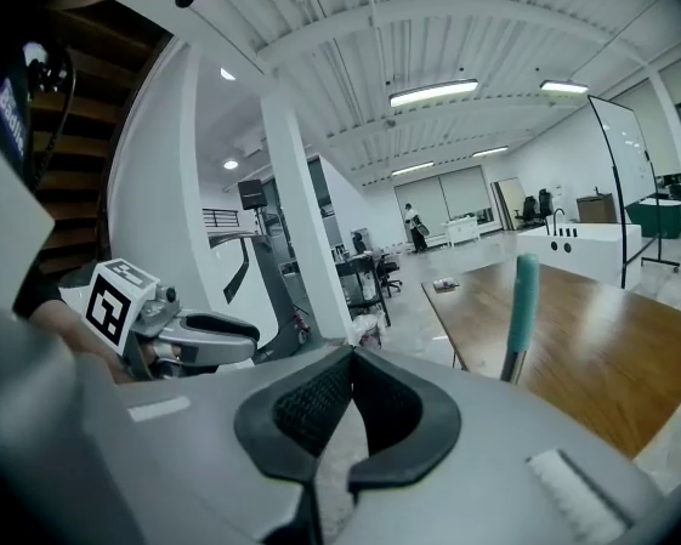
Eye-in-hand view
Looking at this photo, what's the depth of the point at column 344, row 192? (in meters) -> About 5.27 m.
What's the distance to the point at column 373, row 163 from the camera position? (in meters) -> About 4.14 m.
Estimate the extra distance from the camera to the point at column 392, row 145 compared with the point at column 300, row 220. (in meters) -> About 1.88 m.
